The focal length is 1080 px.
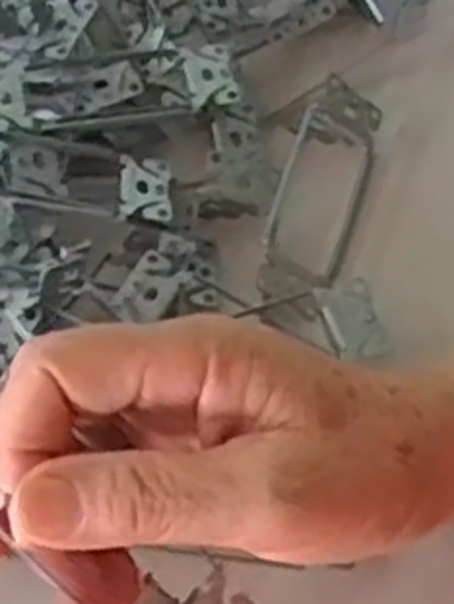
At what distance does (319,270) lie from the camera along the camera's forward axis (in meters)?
0.45

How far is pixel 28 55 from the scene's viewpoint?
464 mm

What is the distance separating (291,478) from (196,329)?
0.158 ft

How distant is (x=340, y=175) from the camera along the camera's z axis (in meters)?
0.46

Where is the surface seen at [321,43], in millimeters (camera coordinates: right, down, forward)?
(43, -118, 497)

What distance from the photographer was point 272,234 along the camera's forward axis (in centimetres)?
44.6

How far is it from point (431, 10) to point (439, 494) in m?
0.28

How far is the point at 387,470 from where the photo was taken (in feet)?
0.95

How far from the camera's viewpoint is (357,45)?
494mm

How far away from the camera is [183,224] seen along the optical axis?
18.05 inches

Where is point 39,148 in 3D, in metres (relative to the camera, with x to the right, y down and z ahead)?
(-0.075, -0.061, 0.442)

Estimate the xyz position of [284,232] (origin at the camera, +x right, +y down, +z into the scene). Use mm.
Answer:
(24, -29, 448)

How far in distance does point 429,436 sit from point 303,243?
0.525 ft

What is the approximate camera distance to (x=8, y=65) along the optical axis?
1.529 ft

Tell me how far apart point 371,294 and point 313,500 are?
0.520 ft

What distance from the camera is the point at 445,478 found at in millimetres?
303

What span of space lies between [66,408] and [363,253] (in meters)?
0.20
